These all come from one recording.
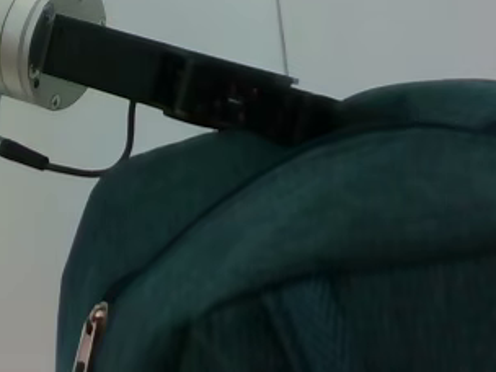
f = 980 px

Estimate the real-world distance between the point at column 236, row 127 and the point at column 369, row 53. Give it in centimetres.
37.7 centimetres

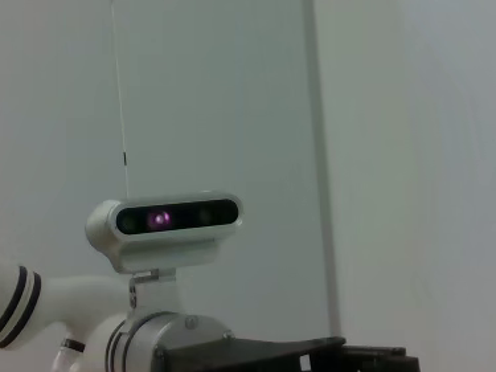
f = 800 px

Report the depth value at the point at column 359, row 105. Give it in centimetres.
128.1 centimetres

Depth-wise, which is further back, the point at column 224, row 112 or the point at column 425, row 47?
the point at column 224, row 112

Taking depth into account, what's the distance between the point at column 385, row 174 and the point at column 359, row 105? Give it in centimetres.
13.8 centimetres

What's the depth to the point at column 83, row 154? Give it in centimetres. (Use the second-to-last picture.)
101.4 centimetres

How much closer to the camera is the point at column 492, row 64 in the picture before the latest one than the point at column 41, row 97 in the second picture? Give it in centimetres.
78.9 centimetres

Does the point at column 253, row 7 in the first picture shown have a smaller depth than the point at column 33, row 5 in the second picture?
yes

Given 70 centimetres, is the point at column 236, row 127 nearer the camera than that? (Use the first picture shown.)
yes

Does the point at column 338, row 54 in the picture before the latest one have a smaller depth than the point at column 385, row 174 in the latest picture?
yes

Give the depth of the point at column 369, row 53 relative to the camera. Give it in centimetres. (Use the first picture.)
71.6 centimetres

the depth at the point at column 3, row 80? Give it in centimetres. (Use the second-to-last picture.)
40.1 centimetres

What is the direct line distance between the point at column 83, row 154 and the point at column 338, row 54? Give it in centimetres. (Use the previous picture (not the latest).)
37.0 centimetres

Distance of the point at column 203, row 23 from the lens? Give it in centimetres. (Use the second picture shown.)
146.1 centimetres

